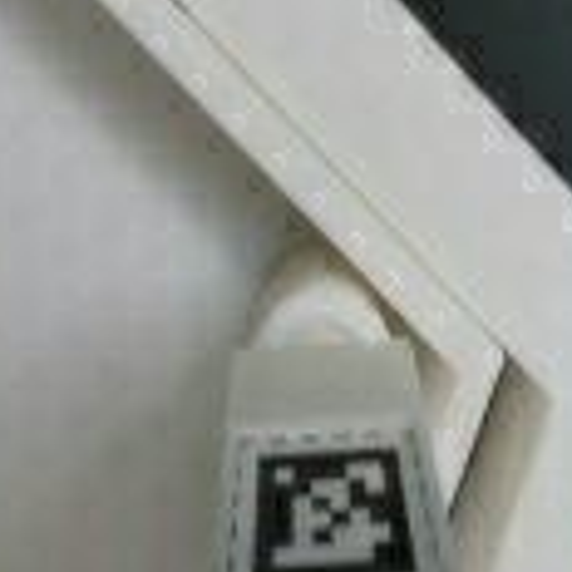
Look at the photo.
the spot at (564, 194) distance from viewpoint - 14.0 centimetres.
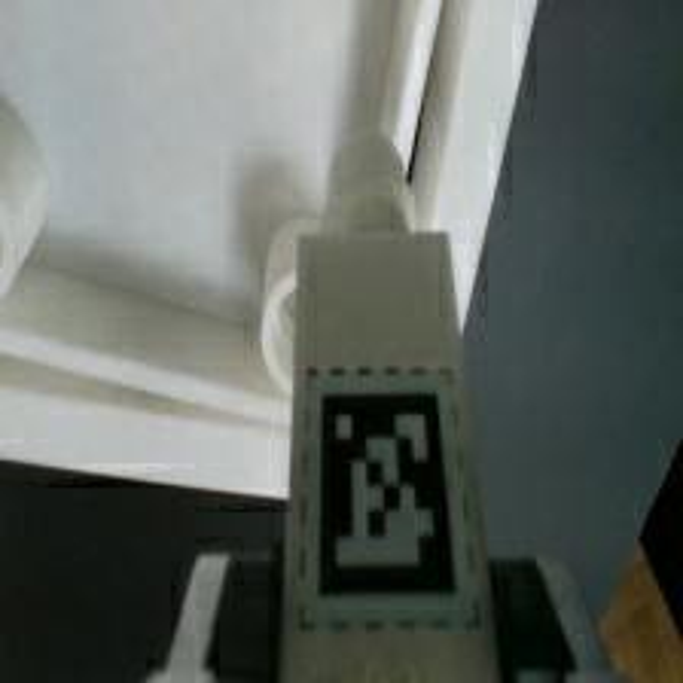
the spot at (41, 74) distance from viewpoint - 16.7 centimetres.
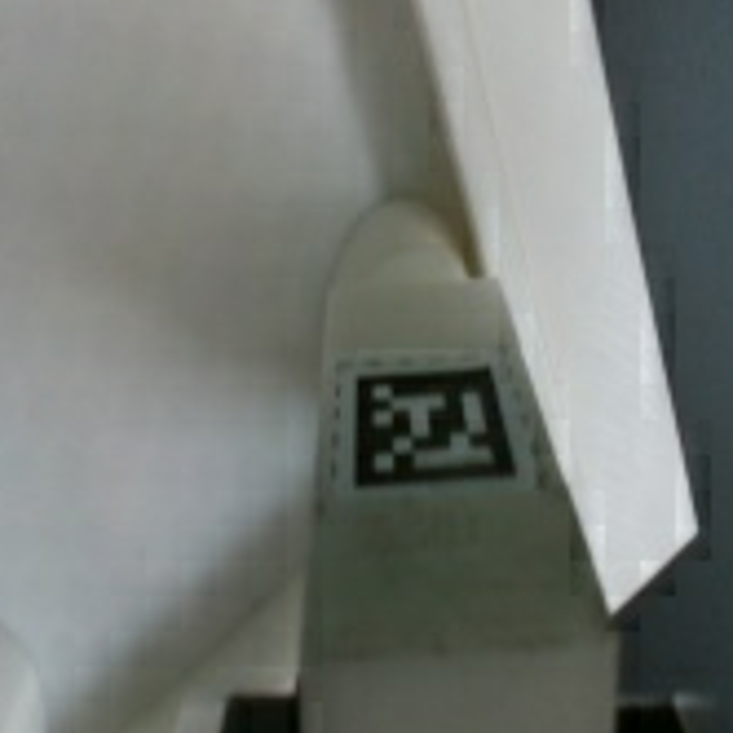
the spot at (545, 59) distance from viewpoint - 12.3 centimetres.
